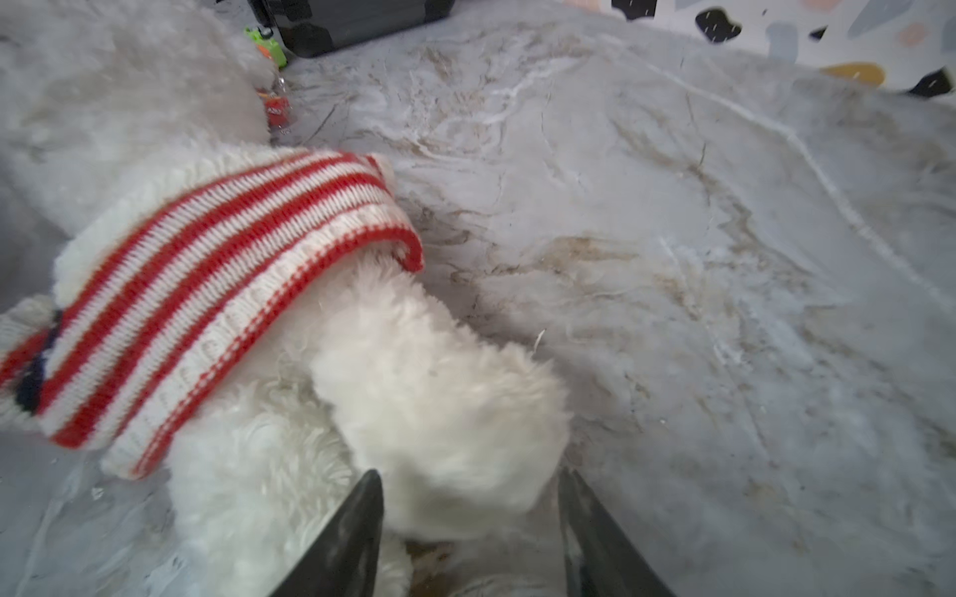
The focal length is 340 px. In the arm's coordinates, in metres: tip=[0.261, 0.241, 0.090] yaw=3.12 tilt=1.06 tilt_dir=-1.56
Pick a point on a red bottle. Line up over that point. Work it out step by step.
Red bottle: at (277, 110)
Going straight down, the gripper lands at: (478, 506)
Gap right in the picture ≈ -0.177 m
Gap up in the picture ≈ 0.295 m
Picture right, in the arm's axes = (cos(yaw), sin(yaw)) = (cos(3.12), sin(3.12)) = (-1.000, 0.022)
Picture up, in the arm's axes = (-sin(yaw), cos(yaw)) = (-0.022, -1.000)
Move = gap right · picture right + gap up · picture up = -0.177 · (-1.000, 0.022) + 0.295 · (-0.022, -1.000) = (0.171, -0.299) m
New position = tip + move = (0.261, 0.241) + (0.171, -0.299) = (0.432, -0.058) m
Distance to move = √(0.171² + (-0.299)²) = 0.344 m
Lined up before the move (within 0.02 m)? 0.344 ≥ 0.02, so no
